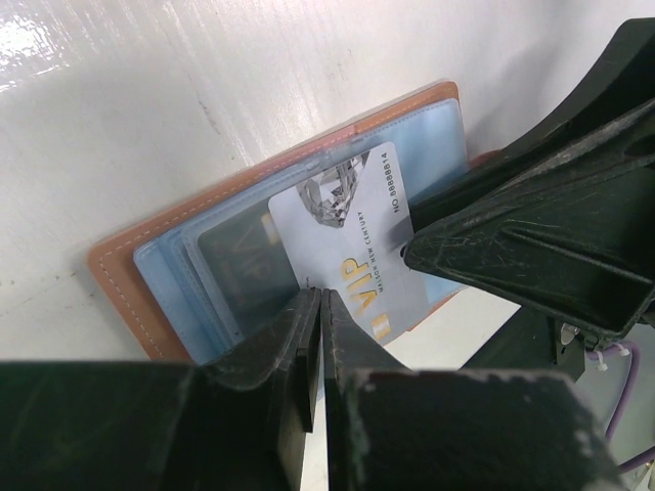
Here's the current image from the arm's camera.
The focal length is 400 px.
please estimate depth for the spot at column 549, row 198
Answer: Close to 12.8 centimetres.
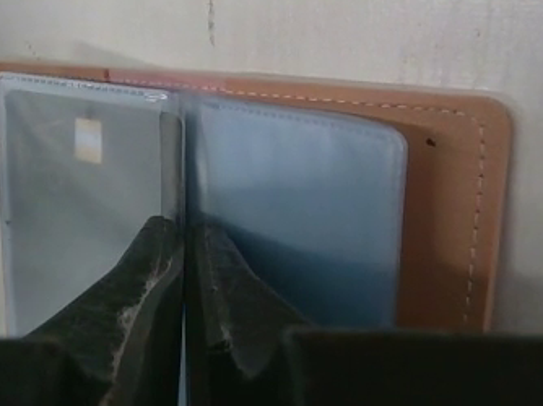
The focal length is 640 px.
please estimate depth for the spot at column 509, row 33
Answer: Close to 10.0 centimetres.
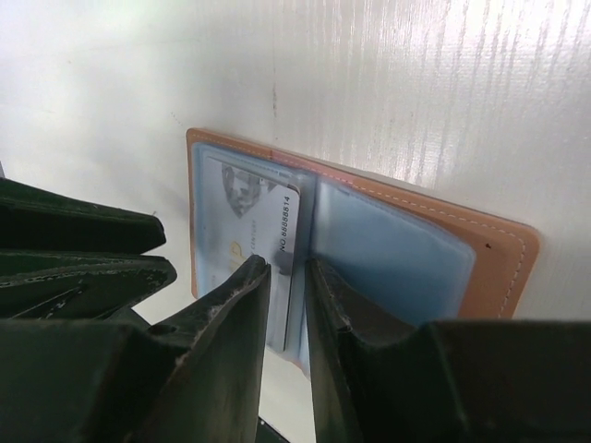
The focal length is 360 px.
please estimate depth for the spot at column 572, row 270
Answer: Close to 9.6 centimetres.
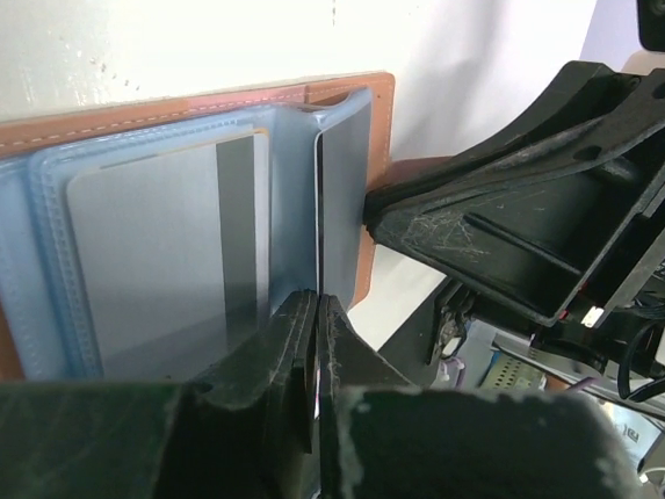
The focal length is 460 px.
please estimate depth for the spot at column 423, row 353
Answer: Close to 37.4 centimetres.
